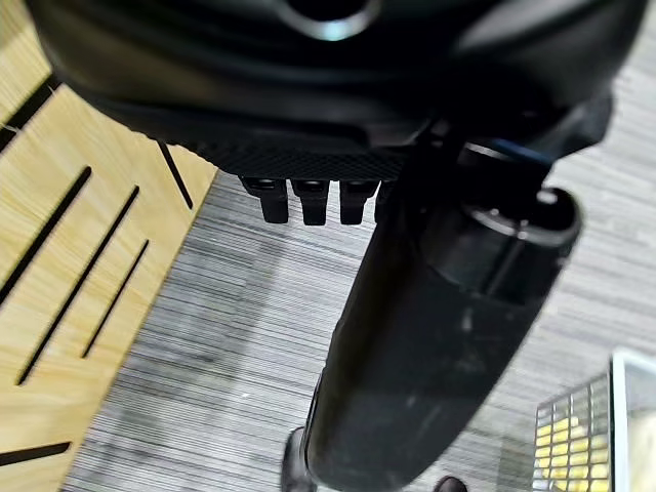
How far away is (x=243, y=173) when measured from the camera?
0.087 metres

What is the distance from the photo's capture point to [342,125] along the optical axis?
0.053 meters

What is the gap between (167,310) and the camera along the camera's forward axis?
65.2 centimetres

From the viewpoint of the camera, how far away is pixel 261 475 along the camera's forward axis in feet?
1.853

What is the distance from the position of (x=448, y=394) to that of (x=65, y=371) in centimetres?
51.4

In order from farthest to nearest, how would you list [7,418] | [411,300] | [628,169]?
[628,169]
[7,418]
[411,300]

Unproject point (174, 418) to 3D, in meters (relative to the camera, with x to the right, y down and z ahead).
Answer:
(-0.314, 0.300, 0.580)

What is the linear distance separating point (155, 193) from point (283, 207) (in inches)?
16.95

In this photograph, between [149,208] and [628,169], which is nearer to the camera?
[149,208]

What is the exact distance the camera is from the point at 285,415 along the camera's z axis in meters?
0.607

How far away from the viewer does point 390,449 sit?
0.280 ft

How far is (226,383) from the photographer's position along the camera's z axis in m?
0.614

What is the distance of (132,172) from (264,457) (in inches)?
20.70

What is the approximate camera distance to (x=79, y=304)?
390mm

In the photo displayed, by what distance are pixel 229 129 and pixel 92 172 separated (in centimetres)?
40.4

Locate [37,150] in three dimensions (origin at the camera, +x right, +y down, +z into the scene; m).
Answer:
(-0.279, -0.097, 0.282)

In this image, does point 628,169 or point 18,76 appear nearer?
point 18,76

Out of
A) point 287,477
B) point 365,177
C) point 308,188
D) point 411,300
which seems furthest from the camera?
point 287,477

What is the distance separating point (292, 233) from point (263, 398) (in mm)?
370

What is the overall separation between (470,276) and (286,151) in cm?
4.7

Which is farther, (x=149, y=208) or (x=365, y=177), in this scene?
(x=149, y=208)

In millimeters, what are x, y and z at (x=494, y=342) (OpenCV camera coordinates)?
(29, 17, 61)

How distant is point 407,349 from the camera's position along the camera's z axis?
6.6 cm
